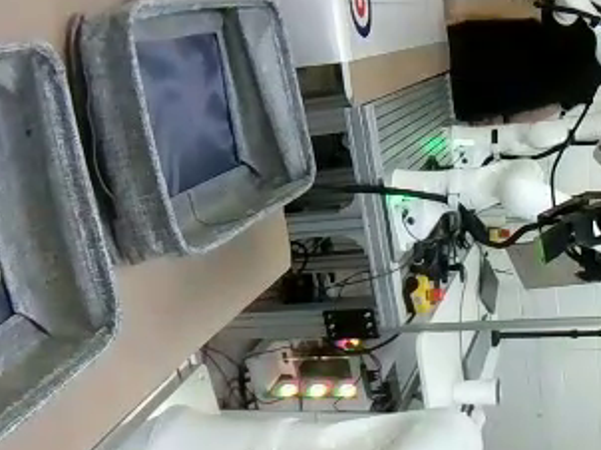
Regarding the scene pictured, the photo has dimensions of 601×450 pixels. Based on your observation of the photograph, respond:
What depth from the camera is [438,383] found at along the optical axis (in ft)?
6.604

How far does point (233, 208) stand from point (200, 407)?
1.080 feet

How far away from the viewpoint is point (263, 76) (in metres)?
0.812

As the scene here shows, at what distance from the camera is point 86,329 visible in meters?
0.526

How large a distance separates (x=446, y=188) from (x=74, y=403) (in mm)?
1445

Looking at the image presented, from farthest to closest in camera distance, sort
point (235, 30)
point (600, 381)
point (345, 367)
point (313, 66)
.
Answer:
point (600, 381), point (345, 367), point (313, 66), point (235, 30)

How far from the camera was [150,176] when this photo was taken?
58.5 centimetres

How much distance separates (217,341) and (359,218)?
0.851 m

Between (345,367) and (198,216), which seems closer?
(198,216)

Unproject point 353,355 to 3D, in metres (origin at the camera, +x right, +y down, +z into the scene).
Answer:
(0.174, 0.439, 2.413)

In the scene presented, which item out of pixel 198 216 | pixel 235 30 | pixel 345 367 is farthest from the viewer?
pixel 345 367

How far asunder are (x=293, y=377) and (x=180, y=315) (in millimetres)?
1949

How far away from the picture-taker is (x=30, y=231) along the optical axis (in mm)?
517

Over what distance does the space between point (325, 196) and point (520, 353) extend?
6.101 feet

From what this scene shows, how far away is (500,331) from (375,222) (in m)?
1.203

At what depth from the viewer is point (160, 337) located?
69.0 cm

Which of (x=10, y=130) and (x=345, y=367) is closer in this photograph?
(x=10, y=130)

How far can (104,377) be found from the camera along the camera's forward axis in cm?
61.0

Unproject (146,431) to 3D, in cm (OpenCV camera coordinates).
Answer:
(-19.9, 24.9, 86.5)

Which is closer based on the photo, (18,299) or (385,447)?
(18,299)

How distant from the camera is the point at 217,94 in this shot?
2.637 ft

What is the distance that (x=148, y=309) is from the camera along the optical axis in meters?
0.679

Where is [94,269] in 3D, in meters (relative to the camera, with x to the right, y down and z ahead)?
(-0.151, 0.029, 0.515)
